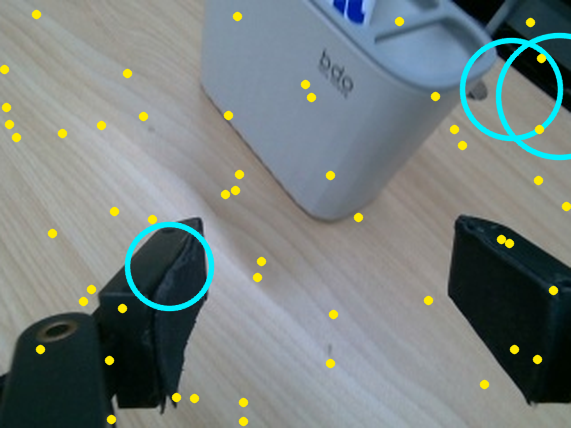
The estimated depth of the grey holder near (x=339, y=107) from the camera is 17 centimetres.
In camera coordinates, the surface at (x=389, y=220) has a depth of 26 centimetres.
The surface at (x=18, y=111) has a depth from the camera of 22 centimetres.
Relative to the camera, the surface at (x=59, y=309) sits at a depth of 18 centimetres.
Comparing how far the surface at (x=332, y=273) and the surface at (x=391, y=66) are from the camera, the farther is the surface at (x=332, y=273).
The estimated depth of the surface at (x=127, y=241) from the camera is 20 centimetres.
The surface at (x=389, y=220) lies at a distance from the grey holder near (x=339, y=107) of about 11 centimetres.
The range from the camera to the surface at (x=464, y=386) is 21 centimetres.
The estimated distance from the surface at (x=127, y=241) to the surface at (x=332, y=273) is 11 centimetres.
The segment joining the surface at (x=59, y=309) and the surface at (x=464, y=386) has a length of 21 centimetres.
